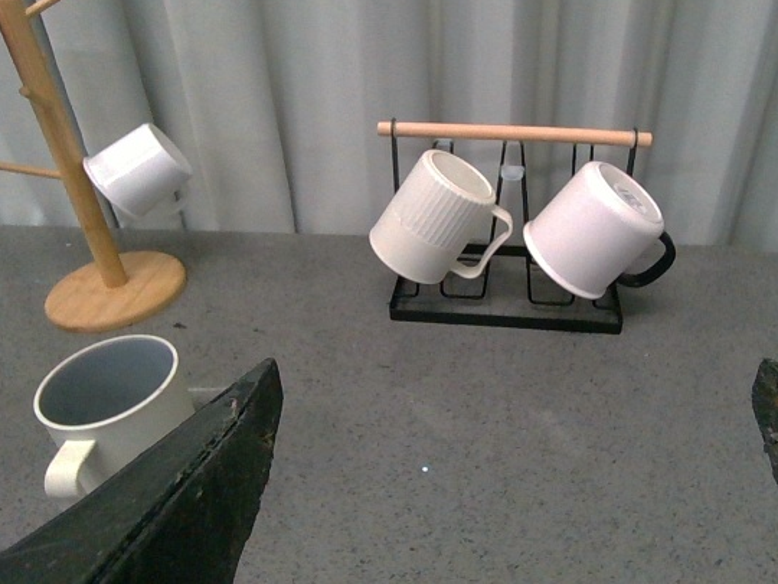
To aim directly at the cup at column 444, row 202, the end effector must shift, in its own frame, down.
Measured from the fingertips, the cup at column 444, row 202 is 0.379 m away.
